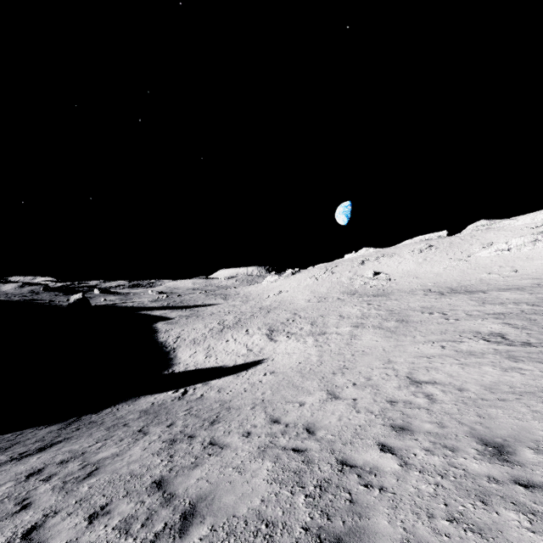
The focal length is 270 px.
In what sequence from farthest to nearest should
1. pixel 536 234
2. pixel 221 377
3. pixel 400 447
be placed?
pixel 536 234
pixel 221 377
pixel 400 447

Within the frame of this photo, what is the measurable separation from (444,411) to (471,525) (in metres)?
4.37

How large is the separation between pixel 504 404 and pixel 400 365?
604 centimetres

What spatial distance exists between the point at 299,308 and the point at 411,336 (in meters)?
24.3

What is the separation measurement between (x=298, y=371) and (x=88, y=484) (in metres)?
12.0

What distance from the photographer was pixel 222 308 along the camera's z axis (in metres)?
61.5

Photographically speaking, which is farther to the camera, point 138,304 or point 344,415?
point 138,304

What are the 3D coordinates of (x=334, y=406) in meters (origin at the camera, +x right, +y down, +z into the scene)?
(2.21, 4.73, 9.48)

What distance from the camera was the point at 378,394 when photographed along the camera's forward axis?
989 cm

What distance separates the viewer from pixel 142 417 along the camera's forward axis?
508 inches

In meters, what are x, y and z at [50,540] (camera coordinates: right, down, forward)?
(-3.61, 4.40, 4.43)

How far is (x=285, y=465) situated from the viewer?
5.86m

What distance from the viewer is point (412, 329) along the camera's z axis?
66.9 feet

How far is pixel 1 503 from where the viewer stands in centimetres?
595

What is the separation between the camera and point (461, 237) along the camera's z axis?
188ft

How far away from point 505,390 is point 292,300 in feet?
150

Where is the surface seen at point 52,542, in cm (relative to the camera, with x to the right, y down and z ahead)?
(-354, 438, 439)

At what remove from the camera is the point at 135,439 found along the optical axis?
9406 millimetres

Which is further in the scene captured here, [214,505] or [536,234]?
[536,234]

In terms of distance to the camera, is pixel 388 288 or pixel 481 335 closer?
pixel 481 335

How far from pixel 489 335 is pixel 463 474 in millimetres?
13784

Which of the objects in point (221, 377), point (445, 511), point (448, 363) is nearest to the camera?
point (445, 511)

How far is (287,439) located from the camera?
734 cm
